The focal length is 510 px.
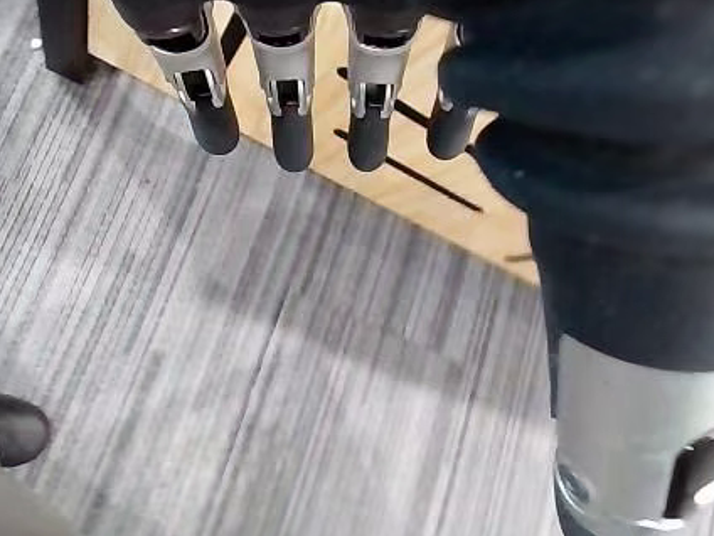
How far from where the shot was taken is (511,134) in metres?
0.072

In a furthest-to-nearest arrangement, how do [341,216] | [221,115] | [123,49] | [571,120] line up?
[341,216], [123,49], [221,115], [571,120]

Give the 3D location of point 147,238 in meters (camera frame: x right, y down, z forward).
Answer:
(-0.235, -0.033, 0.565)

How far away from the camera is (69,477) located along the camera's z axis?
51.0 cm

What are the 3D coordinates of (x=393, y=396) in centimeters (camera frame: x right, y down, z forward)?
(4.9, 17.6, 68.7)

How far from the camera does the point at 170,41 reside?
0.130 metres

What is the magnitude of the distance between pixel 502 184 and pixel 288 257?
0.570m

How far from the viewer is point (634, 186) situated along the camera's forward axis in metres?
0.063

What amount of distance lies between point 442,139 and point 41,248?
501 mm

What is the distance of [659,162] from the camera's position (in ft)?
0.202

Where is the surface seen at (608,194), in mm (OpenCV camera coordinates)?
(31, -9, 65)

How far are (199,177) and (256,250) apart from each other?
4.20 inches

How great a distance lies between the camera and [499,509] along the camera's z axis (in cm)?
75.0

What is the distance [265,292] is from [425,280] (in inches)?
9.21

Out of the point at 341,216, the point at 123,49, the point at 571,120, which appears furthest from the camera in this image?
the point at 341,216

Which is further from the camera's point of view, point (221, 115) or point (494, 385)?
point (494, 385)

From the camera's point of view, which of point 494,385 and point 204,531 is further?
point 494,385

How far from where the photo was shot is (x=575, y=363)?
3.18 inches

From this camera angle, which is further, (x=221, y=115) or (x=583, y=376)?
(x=221, y=115)

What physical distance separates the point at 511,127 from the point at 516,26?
0.013 meters

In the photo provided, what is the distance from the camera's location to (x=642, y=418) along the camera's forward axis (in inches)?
3.02

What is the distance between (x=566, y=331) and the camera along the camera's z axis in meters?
0.079
